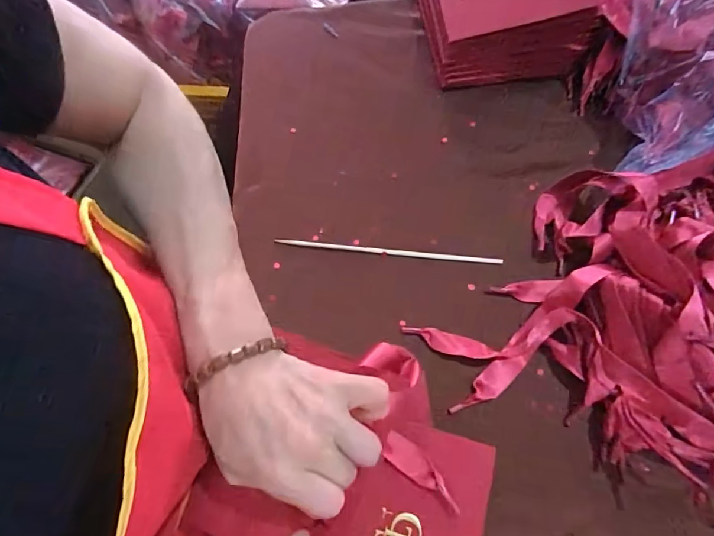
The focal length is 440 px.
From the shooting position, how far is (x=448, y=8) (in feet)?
1.477

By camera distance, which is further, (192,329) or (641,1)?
(641,1)

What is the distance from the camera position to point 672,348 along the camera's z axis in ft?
0.979

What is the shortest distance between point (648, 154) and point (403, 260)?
219mm

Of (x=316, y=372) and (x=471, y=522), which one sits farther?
(x=471, y=522)

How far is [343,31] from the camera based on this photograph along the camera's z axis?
1.607ft

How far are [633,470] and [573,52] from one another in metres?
0.372

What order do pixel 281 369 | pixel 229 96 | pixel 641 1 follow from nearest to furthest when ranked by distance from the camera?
pixel 281 369 < pixel 641 1 < pixel 229 96

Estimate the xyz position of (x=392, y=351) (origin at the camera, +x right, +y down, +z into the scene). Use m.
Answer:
(0.024, 0.057, 0.304)

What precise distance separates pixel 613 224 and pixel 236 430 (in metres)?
0.317

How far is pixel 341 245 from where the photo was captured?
15.32 inches

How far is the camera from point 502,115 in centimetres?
44.8

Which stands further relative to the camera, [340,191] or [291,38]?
[291,38]

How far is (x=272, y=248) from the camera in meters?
0.386

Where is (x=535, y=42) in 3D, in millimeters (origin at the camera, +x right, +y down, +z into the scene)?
(169, -214, 421)

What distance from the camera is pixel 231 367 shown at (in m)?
0.250

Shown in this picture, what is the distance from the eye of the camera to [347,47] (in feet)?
1.567

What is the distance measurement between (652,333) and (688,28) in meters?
0.257

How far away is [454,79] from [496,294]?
0.228 metres

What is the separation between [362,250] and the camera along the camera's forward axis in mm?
388

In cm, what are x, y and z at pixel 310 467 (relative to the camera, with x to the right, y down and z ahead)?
(-2.5, 10.5, 23.3)

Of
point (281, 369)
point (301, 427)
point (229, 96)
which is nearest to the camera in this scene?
point (301, 427)

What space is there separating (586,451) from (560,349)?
0.074 metres
